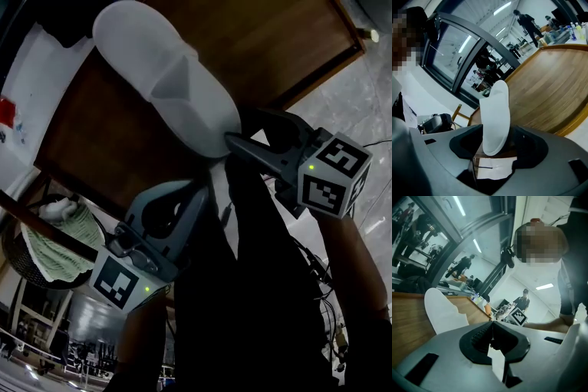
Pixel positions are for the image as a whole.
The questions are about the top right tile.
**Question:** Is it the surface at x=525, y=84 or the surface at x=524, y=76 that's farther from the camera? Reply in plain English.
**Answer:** Looking at the surface at x=525, y=84 and the surface at x=524, y=76, the one further back is the surface at x=524, y=76.

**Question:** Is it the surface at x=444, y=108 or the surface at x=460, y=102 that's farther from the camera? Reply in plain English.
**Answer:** Looking at the surface at x=444, y=108 and the surface at x=460, y=102, the one further back is the surface at x=460, y=102.

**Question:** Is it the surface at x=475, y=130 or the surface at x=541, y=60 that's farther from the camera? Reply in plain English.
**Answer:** Looking at the surface at x=475, y=130 and the surface at x=541, y=60, the one further back is the surface at x=541, y=60.

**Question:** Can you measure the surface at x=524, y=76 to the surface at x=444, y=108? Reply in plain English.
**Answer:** A string stretched from the surface at x=524, y=76 to the surface at x=444, y=108 would measure 96.5 cm.

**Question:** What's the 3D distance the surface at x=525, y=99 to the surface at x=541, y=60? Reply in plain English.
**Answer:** The straight-line distance between the surface at x=525, y=99 and the surface at x=541, y=60 is 17.2 cm.

